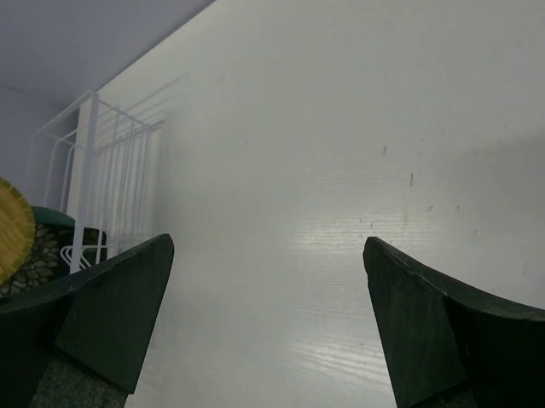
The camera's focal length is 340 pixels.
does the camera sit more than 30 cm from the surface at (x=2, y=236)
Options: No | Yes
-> Yes
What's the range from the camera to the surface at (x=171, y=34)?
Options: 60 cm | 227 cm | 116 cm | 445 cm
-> 60 cm
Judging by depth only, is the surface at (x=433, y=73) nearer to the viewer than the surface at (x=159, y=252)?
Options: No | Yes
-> No
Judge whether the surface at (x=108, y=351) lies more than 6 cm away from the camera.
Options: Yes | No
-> Yes
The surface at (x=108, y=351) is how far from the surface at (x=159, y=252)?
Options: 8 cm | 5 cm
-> 5 cm
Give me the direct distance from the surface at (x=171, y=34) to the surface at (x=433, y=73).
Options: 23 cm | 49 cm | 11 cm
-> 49 cm
